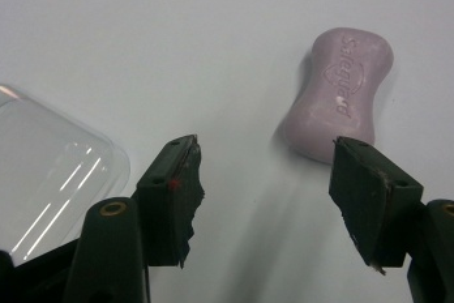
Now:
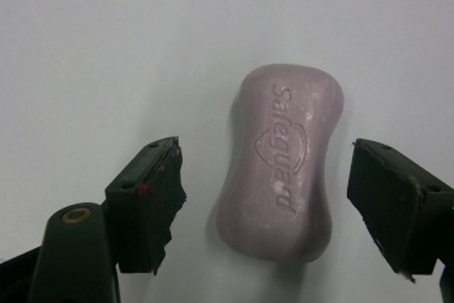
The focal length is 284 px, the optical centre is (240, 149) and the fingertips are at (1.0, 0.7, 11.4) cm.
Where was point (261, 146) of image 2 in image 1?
[329, 74]
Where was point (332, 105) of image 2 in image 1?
[385, 56]
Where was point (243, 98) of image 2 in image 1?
[315, 49]
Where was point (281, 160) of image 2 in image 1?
[343, 84]
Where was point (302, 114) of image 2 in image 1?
[362, 57]
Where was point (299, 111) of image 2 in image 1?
[360, 55]
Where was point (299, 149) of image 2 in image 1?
[357, 79]
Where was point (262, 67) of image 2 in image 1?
[333, 28]
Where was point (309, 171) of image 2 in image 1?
[363, 96]
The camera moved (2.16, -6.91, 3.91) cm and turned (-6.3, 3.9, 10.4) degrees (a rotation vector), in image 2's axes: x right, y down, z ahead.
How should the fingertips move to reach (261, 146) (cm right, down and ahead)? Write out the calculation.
Same point in image 1: (329, 74)
Lens distortion: small
Without the rotation = (329, 74) rotated by (6.3, -3.9, -10.4) degrees = (293, 28)
Parallax in y = 28 - 146 = -118 px
Pixels from centre = 28 - 149 = -121 px
Depth = (focal length · move down - pixels from centre · move ahead) / parallax = (284 · (-6.91) - (-121) · 3.91) / (-118) = (-1962.44 - (-473.11)) / (-118) = -1489.33 / (-118) = 12.6 cm
Right of the camera = (x - centre x) · depth / focal length = (261 - 240) · 12.6 / 284 = 0.9 cm
Down from the camera = (y - centre y) · depth / focal length = (146 - 149) · 12.6 / 284 = -0.1 cm
From the fingertips = (right, down, depth) - fingertips = (0.9, -0.1, 12.6) - (1.0, 0.7, 11.4) = (-0.1, -0.8, 1.2) cm
Would closing now pinch that exact spot? maybe
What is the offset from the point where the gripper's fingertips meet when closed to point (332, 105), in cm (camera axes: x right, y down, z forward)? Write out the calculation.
Same point in image 1: (385, 56)
Lens distortion: small
Without the rotation = (385, 56) rotated by (6.3, -3.9, -10.4) degrees = (346, 0)
Parallax in y = 0 - 105 = -105 px
Pixels from centre = 0 - 149 = -149 px
Depth = (focal length · move down - pixels from centre · move ahead) / parallax = (284 · (-6.91) - (-149) · 3.91) / (-105) = (-1962.44 - (-582.59)) / (-105) = -1379.85 / (-105) = 13.1 cm
Right of the camera = (x - centre x) · depth / focal length = (332 - 240) · 13.1 / 284 = 4.2 cm
Down from the camera = (y - centre y) · depth / focal length = (105 - 149) · 13.1 / 284 = -2.0 cm
From the fingertips = (right, down, depth) - fingertips = (4.2, -2.0, 13.1) - (1.0, 0.7, 11.4) = (3.2, -2.7, 1.7) cm
Would closing now pinch that exact spot? no
